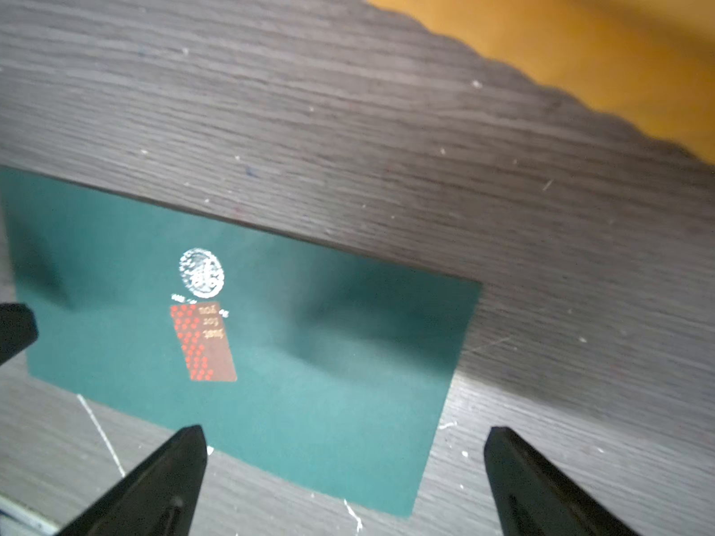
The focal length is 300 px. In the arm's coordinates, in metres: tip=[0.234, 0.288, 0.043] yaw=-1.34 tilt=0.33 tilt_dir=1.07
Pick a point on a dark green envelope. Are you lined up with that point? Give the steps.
Dark green envelope: at (346, 328)
Going straight down, the gripper lands at: (374, 381)
Offset right in the picture ≈ -0.012 m
Offset up in the picture ≈ 0.021 m
Picture right, in the arm's axes = (cos(yaw), sin(yaw)) = (cos(-1.34), sin(-1.34)) = (0.229, -0.973)
Picture up, in the arm's axes = (-sin(yaw), cos(yaw)) = (0.973, 0.229)
Move = offset right × picture right + offset up × picture up = -0.012 × (0.229, -0.973) + 0.021 × (0.973, 0.229) = (0.018, 0.016) m
Goal = tip + move = (0.234, 0.288) + (0.018, 0.016) = (0.252, 0.304) m
Distance to move = √(0.018² + 0.016²) = 0.024 m
Lined up (within 0.02 m)? 0.024 ≥ 0.02, so no
